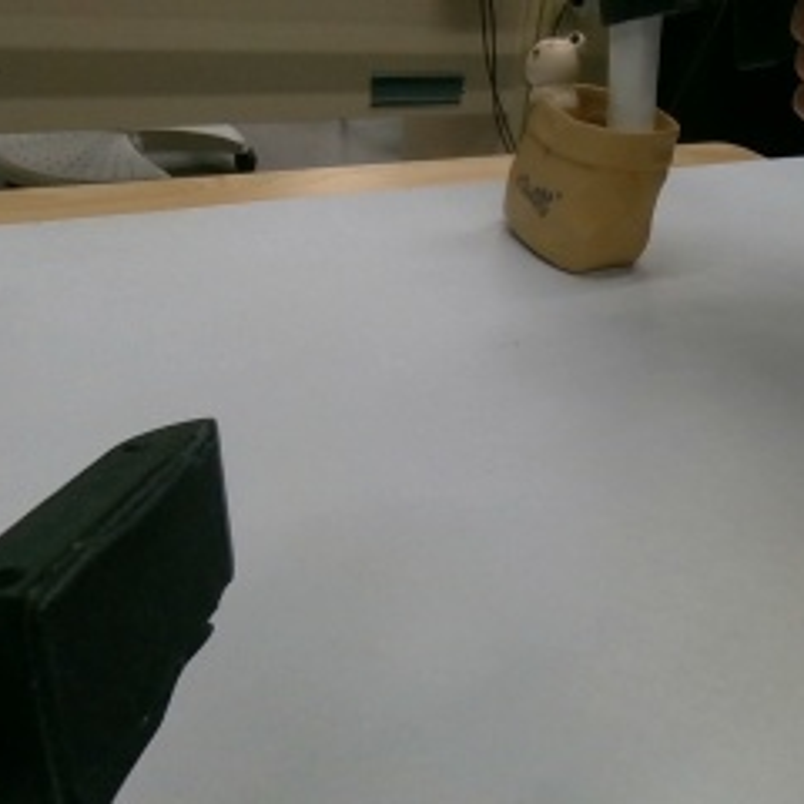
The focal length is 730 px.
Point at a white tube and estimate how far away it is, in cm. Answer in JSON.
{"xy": [634, 38], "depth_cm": 33.9}
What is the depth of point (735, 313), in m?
0.375
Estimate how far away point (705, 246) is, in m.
0.439
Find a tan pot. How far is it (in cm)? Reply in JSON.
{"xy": [591, 169], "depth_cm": 35.3}
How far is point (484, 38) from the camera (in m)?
1.516
